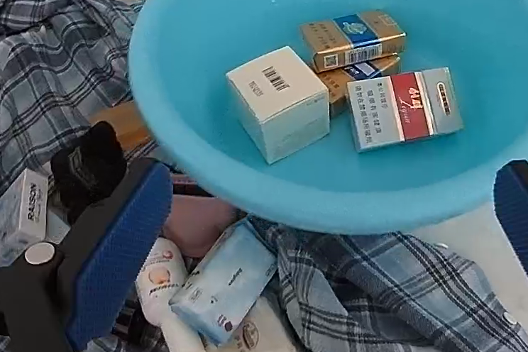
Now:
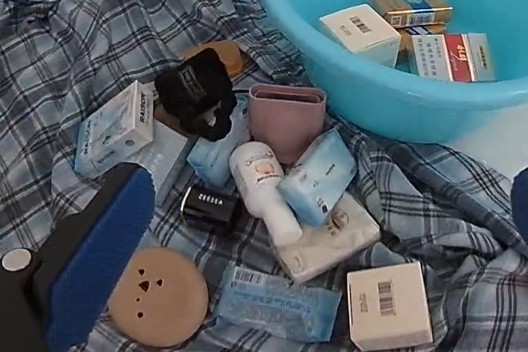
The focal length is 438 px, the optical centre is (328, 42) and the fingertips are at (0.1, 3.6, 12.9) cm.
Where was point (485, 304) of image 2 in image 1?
out of view
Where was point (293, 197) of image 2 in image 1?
[187, 316]
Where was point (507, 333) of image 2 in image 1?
out of view
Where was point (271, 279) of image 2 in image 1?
out of view
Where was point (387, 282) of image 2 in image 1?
out of view
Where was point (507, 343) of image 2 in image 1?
out of view
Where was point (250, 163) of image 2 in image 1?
[144, 269]
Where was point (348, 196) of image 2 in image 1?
[263, 303]
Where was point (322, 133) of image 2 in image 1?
[231, 225]
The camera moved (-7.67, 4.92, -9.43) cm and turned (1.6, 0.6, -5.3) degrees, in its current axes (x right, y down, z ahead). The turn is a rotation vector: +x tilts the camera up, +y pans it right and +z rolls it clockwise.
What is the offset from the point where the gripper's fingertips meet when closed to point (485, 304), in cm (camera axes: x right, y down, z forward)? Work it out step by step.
Match in image 1: out of view, so can't triangulate
Depth by eye ≈ 25.9 cm
Right of the camera ≈ 11.3 cm
Down from the camera ≈ 18.9 cm
Offset = (right, down, depth) − fingertips = (11.3, 18.9, 25.9) − (0.1, 3.6, 12.9) = (11.2, 15.3, 13.0) cm
Between the fingers? no
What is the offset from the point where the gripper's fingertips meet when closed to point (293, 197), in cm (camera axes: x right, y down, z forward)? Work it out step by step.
Match in image 1: (187, 316)
Lens distortion: too large to triangulate
Depth by eye ≈ 30.2 cm
Right of the camera ≈ -2.6 cm
Down from the camera ≈ 11.2 cm
Offset = (right, down, depth) − fingertips = (-2.6, 11.2, 30.2) − (0.1, 3.6, 12.9) = (-2.7, 7.6, 17.3) cm
Between the fingers? no
